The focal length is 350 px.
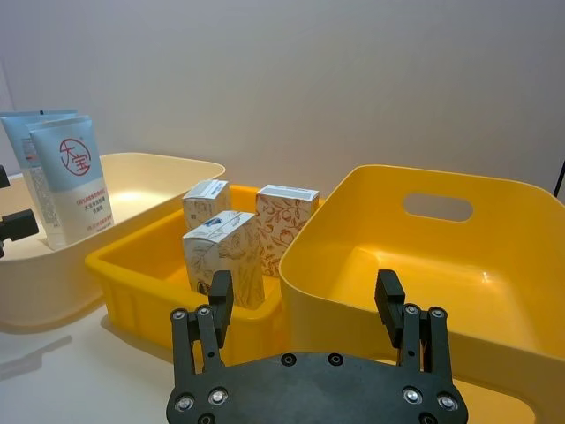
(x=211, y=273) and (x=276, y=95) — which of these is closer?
(x=211, y=273)

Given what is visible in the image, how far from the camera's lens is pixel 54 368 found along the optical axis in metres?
0.280

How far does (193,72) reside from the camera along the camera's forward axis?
0.545m

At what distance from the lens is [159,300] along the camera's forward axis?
0.844ft

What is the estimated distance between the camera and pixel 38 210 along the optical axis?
0.430m

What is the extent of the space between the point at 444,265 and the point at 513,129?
180 mm

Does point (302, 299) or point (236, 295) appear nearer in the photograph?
point (302, 299)

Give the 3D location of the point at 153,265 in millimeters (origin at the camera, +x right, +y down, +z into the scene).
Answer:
(-139, 57, 368)

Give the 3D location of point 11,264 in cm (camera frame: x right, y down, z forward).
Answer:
(-22.2, 4.3, 28.0)

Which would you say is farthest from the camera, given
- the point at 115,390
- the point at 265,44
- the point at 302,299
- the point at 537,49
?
the point at 265,44

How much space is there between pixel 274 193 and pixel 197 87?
287 mm

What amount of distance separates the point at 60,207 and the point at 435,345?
35.2cm

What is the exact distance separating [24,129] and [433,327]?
467 mm

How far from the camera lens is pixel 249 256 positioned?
0.307 meters

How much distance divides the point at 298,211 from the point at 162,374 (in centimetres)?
19.3

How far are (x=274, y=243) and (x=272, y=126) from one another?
21.5 centimetres

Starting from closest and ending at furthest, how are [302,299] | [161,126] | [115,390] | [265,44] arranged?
[302,299] → [115,390] → [265,44] → [161,126]

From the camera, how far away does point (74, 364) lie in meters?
0.284

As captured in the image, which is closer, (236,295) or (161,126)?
(236,295)

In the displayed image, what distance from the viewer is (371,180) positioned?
0.435 metres

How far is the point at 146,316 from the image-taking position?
288 millimetres

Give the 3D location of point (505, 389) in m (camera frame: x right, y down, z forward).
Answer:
(0.101, 0.082, 0.157)

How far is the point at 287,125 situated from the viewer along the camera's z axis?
51.4cm
